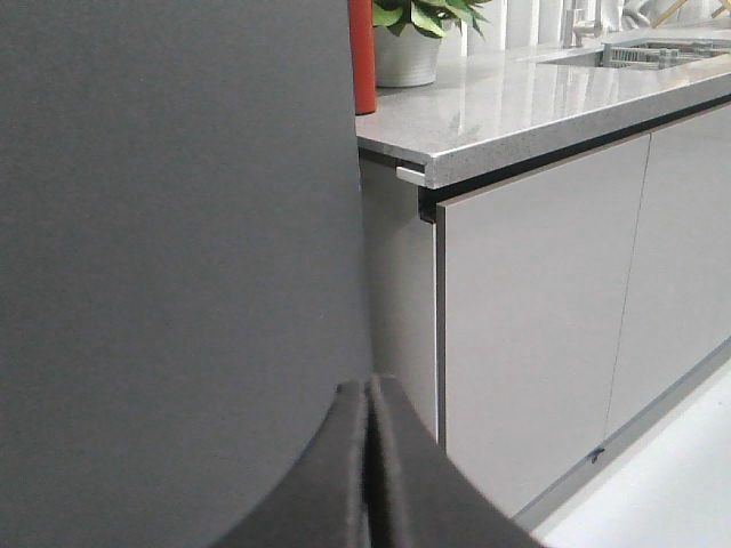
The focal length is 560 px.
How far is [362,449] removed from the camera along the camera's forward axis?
0.09m

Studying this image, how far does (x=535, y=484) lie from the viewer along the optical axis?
1071 millimetres

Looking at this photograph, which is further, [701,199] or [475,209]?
[701,199]

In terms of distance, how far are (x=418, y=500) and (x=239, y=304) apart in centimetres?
48.3

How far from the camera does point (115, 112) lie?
411 millimetres

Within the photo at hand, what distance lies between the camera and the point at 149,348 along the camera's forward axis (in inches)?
19.24

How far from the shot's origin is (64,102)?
388 millimetres

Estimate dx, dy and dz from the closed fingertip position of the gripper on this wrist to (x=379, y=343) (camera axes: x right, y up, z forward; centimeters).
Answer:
(1.5, -9.9, 78.8)

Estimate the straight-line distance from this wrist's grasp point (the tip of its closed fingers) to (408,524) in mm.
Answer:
51

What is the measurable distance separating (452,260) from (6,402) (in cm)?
50.3

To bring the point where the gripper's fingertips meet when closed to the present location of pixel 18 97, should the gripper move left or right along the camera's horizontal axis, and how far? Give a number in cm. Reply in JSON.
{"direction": "left", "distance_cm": 23.1}

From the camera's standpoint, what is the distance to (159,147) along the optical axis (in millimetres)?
440

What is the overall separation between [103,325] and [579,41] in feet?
5.03

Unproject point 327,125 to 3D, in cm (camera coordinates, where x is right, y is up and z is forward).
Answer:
(-4.1, 13.2, 53.6)

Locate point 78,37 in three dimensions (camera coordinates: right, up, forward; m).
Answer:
(-0.196, 0.152, 0.379)

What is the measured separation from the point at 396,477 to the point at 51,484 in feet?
1.63

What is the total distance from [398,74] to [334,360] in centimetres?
68.4

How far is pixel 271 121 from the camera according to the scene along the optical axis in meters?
0.50

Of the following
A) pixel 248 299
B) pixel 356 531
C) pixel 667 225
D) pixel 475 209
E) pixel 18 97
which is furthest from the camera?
pixel 667 225

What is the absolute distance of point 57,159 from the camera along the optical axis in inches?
15.66

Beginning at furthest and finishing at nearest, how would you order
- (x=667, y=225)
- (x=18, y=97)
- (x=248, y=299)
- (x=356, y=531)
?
(x=667, y=225)
(x=248, y=299)
(x=18, y=97)
(x=356, y=531)

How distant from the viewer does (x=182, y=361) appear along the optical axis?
20.20 inches

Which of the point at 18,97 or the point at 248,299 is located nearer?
the point at 18,97

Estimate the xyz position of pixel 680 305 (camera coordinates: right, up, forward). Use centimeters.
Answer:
(69.1, -9.6, 125.5)

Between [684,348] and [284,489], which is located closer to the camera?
[284,489]

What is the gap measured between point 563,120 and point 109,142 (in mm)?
596

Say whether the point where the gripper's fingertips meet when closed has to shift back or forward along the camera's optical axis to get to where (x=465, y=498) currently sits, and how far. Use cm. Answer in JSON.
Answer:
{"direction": "back", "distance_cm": 4.5}
